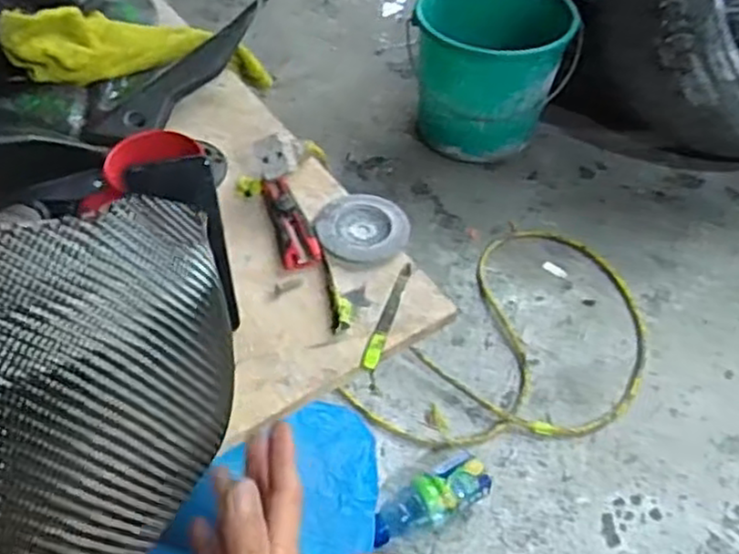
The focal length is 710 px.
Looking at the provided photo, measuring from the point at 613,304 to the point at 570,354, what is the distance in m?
0.127

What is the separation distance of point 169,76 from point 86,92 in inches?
4.02

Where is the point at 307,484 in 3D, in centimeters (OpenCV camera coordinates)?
(-7.5, 24.5, 84.5)

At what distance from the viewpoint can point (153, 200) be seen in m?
0.338

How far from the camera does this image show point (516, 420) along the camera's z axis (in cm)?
103.0

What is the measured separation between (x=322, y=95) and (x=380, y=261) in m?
0.882

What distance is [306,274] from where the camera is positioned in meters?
0.698

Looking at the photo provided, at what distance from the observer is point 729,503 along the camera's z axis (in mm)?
974

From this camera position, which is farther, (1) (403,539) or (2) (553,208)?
(2) (553,208)

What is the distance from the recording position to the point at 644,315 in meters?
1.155

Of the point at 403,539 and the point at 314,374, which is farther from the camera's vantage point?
the point at 403,539

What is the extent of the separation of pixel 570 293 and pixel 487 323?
6.24 inches

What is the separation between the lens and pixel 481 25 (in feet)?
4.049

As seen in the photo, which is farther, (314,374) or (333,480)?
(333,480)

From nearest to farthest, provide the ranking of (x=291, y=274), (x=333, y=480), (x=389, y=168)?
(x=291, y=274)
(x=333, y=480)
(x=389, y=168)

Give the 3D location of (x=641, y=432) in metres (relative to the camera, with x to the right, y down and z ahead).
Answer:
(0.372, 0.214, 1.017)

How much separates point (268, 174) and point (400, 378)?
442mm

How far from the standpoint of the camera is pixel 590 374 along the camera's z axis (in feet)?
3.549

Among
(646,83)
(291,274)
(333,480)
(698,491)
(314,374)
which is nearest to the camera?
(314,374)

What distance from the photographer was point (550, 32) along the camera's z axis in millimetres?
1207

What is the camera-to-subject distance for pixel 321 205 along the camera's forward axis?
76.2 cm

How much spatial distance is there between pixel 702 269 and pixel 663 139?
0.238 metres

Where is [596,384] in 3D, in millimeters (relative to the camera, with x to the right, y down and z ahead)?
(328, 157, 1069)
